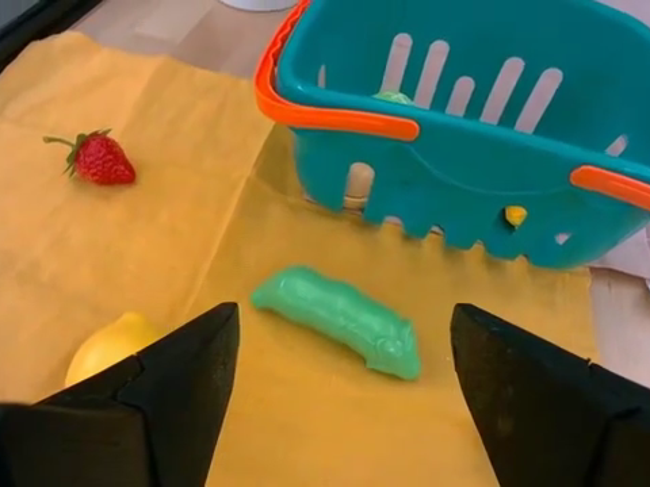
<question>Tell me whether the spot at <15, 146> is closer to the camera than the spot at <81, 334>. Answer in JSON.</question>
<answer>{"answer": false}</answer>
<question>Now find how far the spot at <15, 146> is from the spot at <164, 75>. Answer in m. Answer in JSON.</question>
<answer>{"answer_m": 0.123}</answer>
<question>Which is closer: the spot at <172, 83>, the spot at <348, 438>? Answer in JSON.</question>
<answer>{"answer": "spot at <348, 438>"}</answer>
